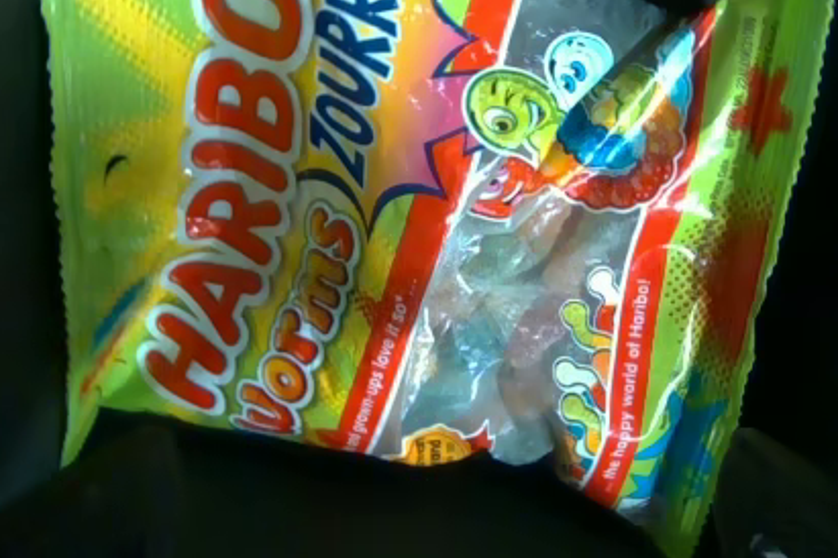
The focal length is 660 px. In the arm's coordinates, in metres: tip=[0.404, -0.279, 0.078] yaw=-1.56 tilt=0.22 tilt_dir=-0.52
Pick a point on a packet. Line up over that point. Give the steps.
Packet: pixel (423, 218)
Going straight down, the gripper lands at: (412, 321)
Offset right in the image ≈ 0.001 m
Offset up in the image ≈ 0.024 m
Image right, in the arm's axes = (cos(yaw), sin(yaw)) = (cos(-1.56), sin(-1.56)) = (0.011, -1.000)
Image up, in the arm's axes = (-sin(yaw), cos(yaw)) = (1.000, 0.011)
Move = offset right × image right + offset up × image up = 0.001 × (0.011, -1.000) + 0.024 × (1.000, 0.011) = (0.024, -0.001) m
New position = tip + move = (0.404, -0.279) + (0.024, -0.001) = (0.428, -0.280) m
Distance to move = √(0.024² + (-0.001)²) = 0.024 m
Lined up to begin with (within 0.02 m)? 0.024 ≥ 0.02, so no
